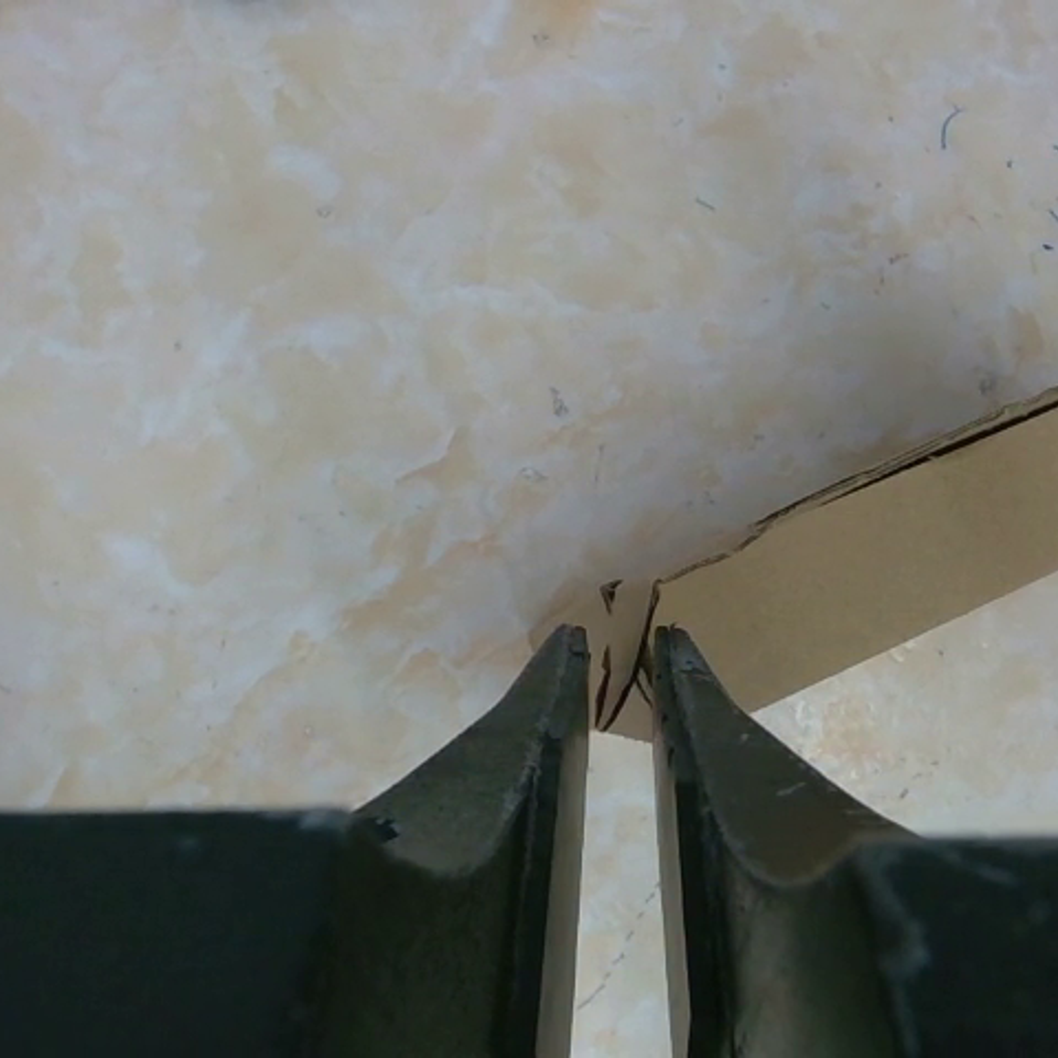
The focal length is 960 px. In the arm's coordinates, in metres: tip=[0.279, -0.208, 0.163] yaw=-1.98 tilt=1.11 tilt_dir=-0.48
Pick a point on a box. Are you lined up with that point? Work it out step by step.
Box: at (898, 549)
Spot straight below the gripper: (548, 706)
Offset right in the image ≈ 0.055 m
Offset up in the image ≈ 0.022 m
Image right, in the arm's axes = (cos(yaw), sin(yaw)) = (cos(-1.98), sin(-1.98)) = (-0.398, -0.917)
Image up, in the arm's axes = (-sin(yaw), cos(yaw)) = (0.917, -0.398)
Move = offset right × image right + offset up × image up = 0.055 × (-0.398, -0.917) + 0.022 × (0.917, -0.398) = (-0.002, -0.059) m
Goal = tip + move = (0.279, -0.208) + (-0.002, -0.059) = (0.277, -0.267) m
Distance to move = √((-0.002)² + (-0.059)²) = 0.059 m
Lined up (within 0.02 m)? 0.059 ≥ 0.02, so no
